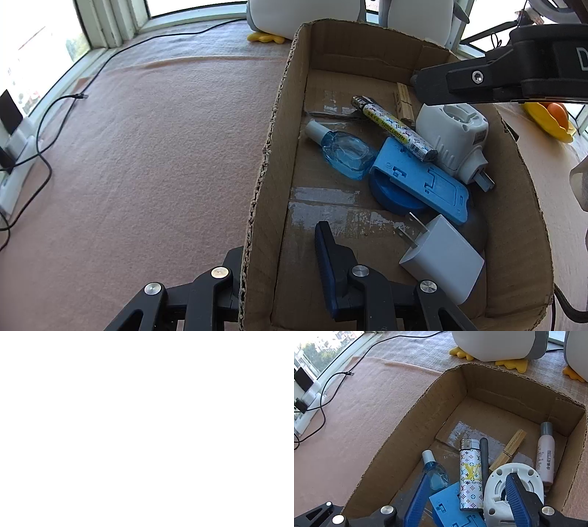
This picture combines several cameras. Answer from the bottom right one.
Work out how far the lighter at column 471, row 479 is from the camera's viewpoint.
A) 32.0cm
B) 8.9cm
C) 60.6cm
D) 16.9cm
D
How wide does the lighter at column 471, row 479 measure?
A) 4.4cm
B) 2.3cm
B
